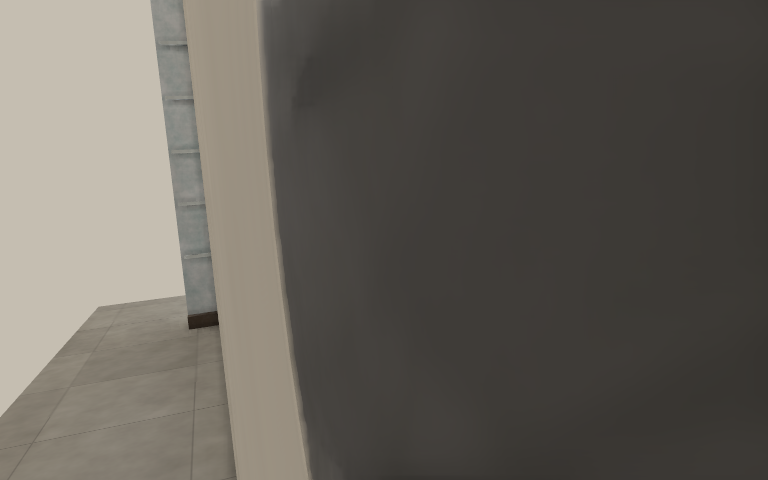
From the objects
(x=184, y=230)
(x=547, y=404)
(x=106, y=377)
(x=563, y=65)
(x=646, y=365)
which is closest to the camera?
(x=646, y=365)

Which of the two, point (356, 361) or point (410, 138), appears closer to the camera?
point (410, 138)

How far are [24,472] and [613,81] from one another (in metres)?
2.07

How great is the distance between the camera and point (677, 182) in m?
0.16

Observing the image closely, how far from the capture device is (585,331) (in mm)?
210

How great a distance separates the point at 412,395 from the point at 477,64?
265 millimetres

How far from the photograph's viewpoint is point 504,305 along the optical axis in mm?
267

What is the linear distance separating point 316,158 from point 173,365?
7.347 feet

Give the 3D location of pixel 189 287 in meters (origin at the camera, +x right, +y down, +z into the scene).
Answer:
(-1.239, 0.303, 3.236)

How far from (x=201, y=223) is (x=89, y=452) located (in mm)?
1711

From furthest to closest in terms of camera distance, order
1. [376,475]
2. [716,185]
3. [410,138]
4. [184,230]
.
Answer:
[184,230]
[376,475]
[410,138]
[716,185]

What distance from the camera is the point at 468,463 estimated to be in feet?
1.08

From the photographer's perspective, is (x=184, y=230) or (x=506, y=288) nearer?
(x=506, y=288)

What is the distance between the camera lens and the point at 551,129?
217 mm

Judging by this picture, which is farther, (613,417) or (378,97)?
(378,97)

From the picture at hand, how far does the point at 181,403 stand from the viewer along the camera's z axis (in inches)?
81.99

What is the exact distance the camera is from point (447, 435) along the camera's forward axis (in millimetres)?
356

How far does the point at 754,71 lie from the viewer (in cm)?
13.6

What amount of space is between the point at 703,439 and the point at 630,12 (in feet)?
0.47

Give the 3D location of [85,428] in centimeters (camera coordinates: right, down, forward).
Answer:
(-112.7, 71.2, 191.8)

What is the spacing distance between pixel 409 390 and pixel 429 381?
4.9cm

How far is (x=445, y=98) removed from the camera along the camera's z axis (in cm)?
30.5

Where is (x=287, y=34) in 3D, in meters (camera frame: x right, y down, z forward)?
(-0.144, -0.307, 0.758)
